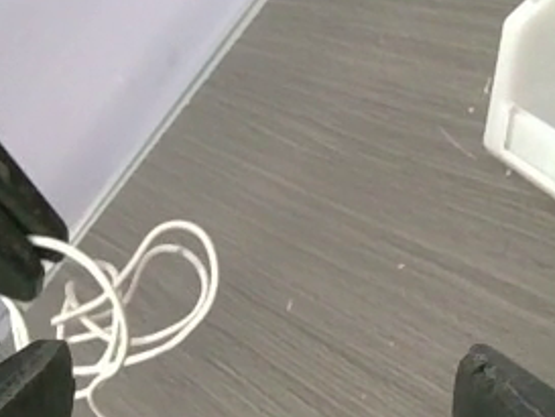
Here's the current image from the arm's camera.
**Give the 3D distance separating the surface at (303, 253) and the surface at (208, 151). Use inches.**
That's roughly 5.7 inches.

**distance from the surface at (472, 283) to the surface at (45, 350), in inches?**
Somewhere around 12.7 inches.

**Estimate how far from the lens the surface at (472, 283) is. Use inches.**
Maybe 17.0 inches.

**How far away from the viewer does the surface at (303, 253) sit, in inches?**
20.2 inches, roughly.

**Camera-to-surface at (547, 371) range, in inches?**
Roughly 15.0 inches.

